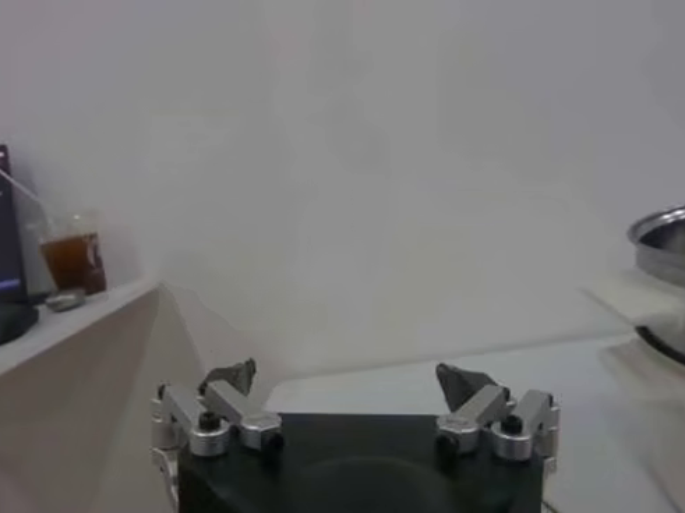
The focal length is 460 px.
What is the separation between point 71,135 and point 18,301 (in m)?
0.279

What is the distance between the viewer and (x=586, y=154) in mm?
662

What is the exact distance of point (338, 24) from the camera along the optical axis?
2.178 ft

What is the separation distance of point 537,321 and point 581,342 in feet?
0.225

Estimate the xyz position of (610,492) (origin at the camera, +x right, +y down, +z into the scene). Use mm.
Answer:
(235, 207, 405)

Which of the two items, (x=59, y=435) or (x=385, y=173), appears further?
(x=59, y=435)

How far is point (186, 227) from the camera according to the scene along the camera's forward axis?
74.2cm

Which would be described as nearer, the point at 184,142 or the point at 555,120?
the point at 555,120

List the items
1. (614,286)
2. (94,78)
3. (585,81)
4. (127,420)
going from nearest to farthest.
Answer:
(614,286)
(585,81)
(94,78)
(127,420)

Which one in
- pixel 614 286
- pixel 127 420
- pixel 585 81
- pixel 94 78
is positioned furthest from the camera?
pixel 127 420

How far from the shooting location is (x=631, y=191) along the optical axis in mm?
665

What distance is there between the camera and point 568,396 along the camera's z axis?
0.568 metres

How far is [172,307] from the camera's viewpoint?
0.770m

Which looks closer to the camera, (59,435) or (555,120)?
(555,120)

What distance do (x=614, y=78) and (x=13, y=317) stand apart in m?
0.819

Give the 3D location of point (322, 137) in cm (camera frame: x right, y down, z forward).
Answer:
(-3.0, -17.9, 69.4)

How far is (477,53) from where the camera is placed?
2.142ft

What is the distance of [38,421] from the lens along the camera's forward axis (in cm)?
84.4

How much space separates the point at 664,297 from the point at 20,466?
1.084m

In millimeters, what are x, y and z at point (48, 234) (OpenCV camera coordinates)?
(-437, -32, 665)

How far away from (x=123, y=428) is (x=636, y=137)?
0.962 m

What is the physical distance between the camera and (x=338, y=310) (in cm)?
74.0

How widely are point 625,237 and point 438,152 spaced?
0.298 m
